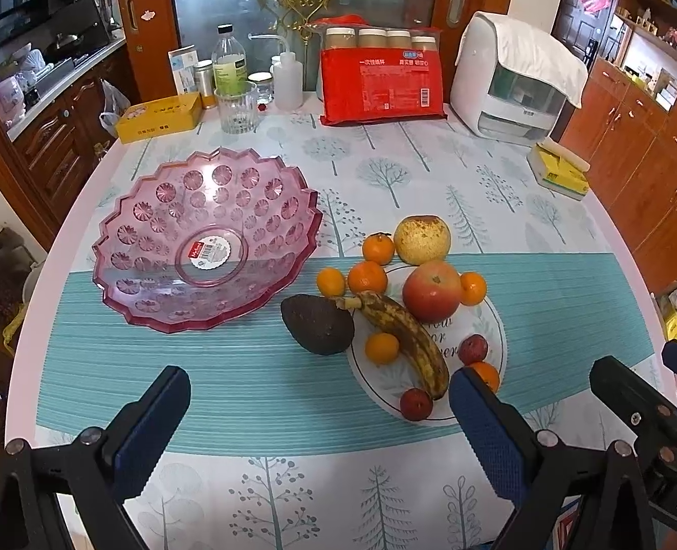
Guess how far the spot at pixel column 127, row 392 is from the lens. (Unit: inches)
Approx. 10.7 in

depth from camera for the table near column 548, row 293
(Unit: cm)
Approx. 40.2 cm

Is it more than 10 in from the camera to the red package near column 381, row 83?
Yes

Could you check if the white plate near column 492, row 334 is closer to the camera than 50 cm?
Yes

